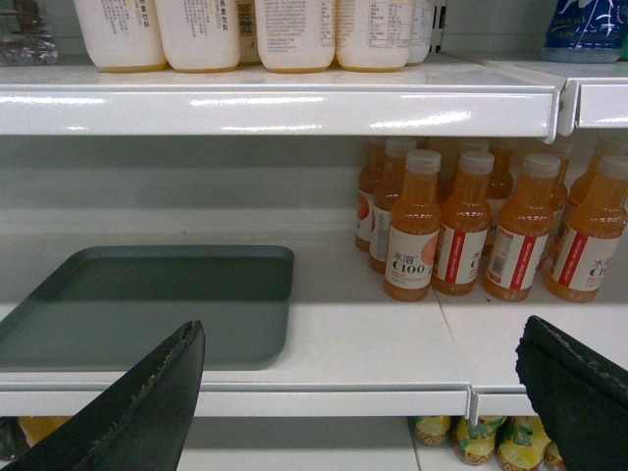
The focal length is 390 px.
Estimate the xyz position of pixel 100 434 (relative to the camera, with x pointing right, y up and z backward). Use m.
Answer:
(-0.036, -0.032, -0.063)

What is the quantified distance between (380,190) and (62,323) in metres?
0.446

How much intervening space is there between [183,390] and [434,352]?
411 mm

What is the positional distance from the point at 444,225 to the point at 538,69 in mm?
215

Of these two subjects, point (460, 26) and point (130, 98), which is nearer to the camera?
point (130, 98)

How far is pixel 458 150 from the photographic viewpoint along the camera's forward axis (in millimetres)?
506

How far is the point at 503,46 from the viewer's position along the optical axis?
0.575 metres

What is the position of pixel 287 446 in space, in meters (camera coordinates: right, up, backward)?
(-0.056, -0.345, -0.650)

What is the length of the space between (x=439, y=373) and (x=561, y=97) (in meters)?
0.292

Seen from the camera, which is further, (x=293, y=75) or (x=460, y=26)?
(x=460, y=26)

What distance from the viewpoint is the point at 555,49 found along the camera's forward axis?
0.418 metres

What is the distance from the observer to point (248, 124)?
0.260m

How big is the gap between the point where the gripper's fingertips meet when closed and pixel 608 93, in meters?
0.270

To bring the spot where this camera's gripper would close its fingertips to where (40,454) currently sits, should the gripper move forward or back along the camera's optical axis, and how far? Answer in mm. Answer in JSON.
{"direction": "back", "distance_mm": 41}

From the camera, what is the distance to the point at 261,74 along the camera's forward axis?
0.315m

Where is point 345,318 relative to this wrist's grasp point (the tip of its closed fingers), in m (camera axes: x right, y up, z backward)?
(0.022, -0.076, -0.399)

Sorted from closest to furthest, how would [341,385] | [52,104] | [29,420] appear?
[52,104]
[341,385]
[29,420]

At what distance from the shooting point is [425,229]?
0.486m

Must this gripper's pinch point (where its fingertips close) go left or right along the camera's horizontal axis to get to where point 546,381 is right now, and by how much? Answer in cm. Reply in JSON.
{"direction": "right", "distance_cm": 4.1}

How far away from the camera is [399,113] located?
0.263 m

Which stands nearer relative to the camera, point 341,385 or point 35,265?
point 341,385

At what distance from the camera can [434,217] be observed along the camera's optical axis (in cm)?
48.8

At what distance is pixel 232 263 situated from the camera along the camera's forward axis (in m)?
0.613

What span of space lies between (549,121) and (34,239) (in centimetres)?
76.8

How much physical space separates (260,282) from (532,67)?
41.4cm

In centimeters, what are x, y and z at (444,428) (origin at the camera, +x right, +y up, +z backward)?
(20.3, -31.0, -64.1)

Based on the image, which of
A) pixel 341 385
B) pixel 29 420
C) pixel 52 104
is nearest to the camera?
pixel 52 104
